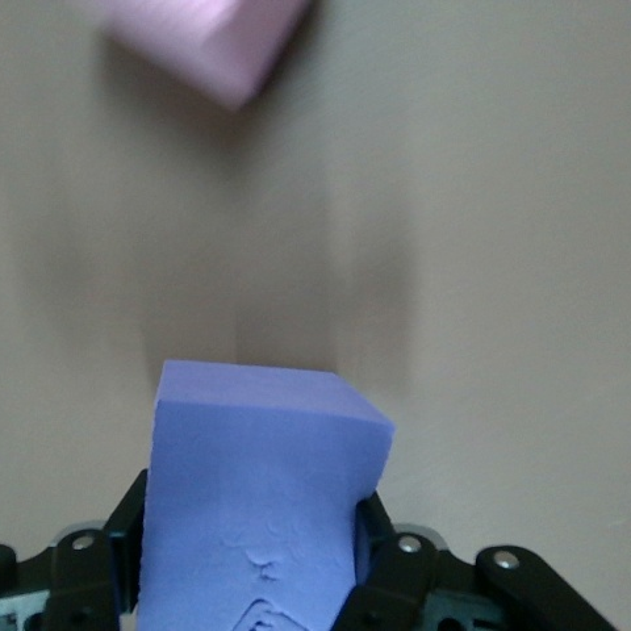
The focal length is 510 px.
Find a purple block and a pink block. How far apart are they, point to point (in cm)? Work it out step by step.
Purple block: at (266, 454), depth ≈ 11.9 cm
Pink block: at (220, 45), depth ≈ 13.0 cm
Gap across the image ≈ 10.3 cm
Depth gap = 13.0 − 11.9 = 1.1 cm
Total distance = √(gap across the image² + depth gap²) = √(10.3² + 1.1²) = 10.4 cm
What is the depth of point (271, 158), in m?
0.181
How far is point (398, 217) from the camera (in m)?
0.182
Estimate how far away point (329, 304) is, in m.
0.187
